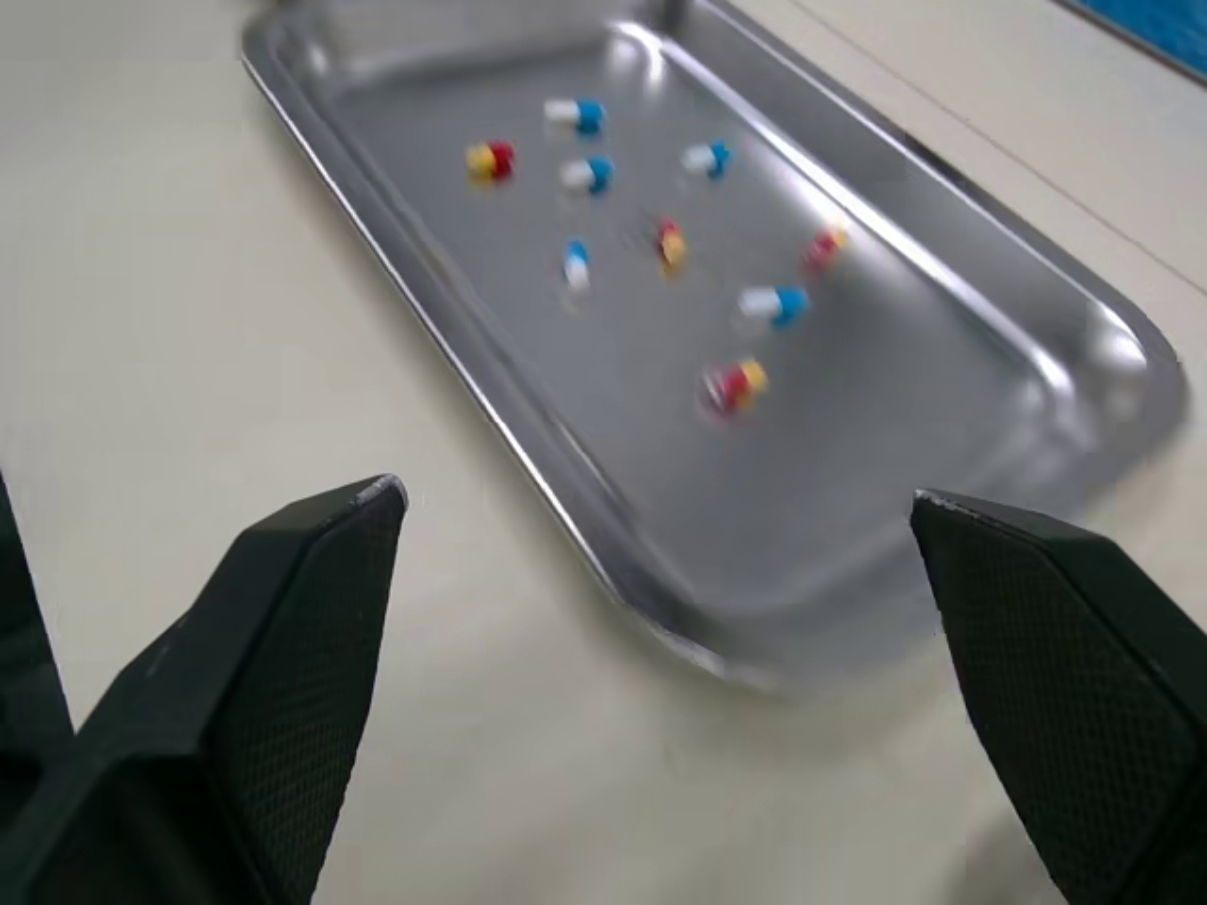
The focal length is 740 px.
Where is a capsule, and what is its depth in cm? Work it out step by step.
Position in the image: (585, 114)
Edge pixels: (545, 116), (604, 116)
Apparent span = 604 - 545 = 59 px
Physical span ~ 2.3 cm
Depth = focal length * physical span / apparent span = 740 * 2.3 / 59 = 28.8 cm
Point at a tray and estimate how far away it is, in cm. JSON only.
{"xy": [962, 359], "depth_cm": 24.6}
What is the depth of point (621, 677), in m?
0.168
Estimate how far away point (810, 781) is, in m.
0.157
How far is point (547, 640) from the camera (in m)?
0.172
